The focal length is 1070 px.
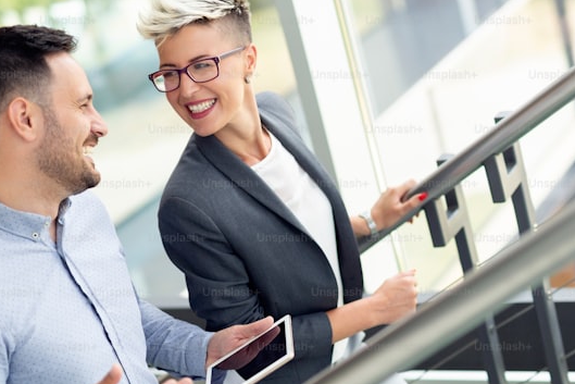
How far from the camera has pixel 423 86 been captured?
352cm

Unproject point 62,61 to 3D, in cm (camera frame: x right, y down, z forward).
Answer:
(-38, -22, 186)

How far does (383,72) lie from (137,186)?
1385mm

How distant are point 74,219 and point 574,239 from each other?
1143 millimetres

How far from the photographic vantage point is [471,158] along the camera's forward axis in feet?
6.80

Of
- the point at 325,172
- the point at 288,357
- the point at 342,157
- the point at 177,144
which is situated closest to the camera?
the point at 288,357

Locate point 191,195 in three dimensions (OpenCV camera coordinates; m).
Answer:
(-0.17, 0.01, 1.94)

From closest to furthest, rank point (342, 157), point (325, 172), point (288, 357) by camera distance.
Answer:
point (288, 357)
point (325, 172)
point (342, 157)

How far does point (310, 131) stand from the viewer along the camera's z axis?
3.09 m

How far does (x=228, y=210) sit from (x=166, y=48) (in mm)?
315

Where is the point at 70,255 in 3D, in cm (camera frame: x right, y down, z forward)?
(-38, 11, 189)

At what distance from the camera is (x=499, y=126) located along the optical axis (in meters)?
2.04

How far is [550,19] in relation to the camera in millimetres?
3115

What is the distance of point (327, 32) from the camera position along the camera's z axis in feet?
10.1

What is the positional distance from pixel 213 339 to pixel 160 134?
8.44 ft

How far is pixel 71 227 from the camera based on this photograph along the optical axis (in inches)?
76.4

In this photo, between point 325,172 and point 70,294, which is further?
point 325,172

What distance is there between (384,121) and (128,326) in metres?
1.66

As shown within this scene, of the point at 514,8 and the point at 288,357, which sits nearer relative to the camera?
the point at 288,357

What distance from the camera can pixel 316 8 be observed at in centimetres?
304

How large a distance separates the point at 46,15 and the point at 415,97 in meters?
1.55

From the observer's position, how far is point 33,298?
5.80 feet

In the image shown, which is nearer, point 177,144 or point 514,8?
point 514,8
